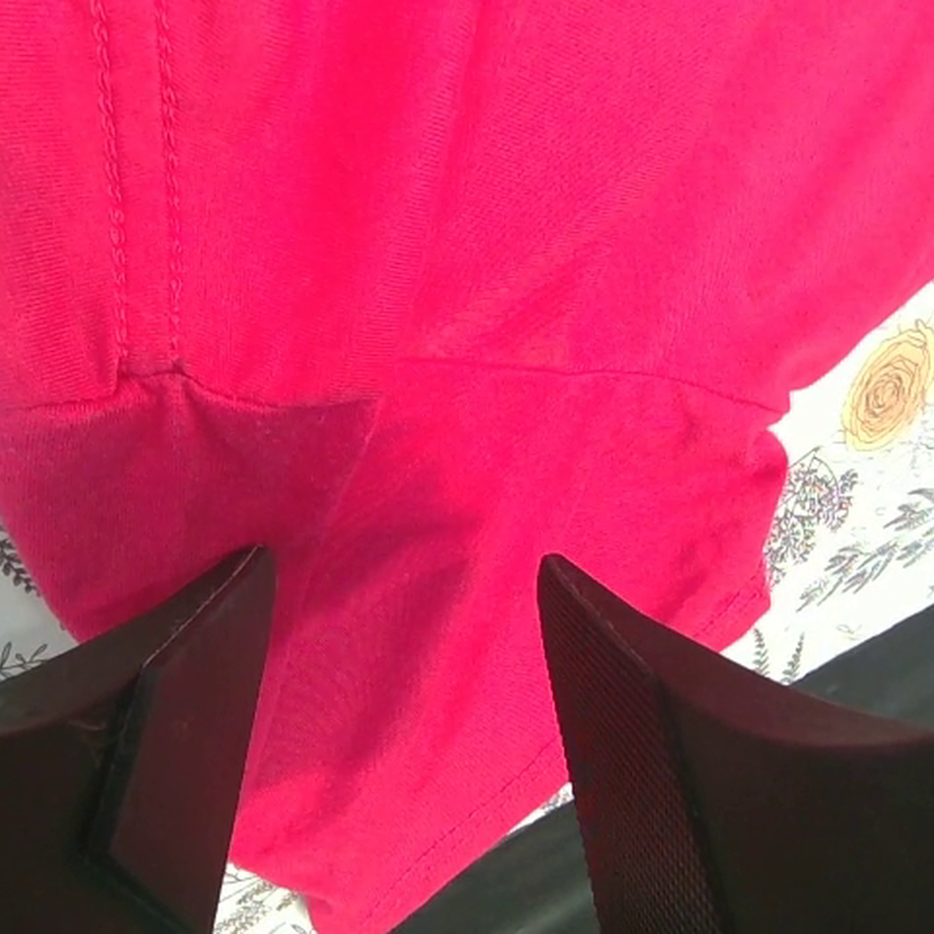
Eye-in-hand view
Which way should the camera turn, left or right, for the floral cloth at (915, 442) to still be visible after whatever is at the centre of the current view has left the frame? right
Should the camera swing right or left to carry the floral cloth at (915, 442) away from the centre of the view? left
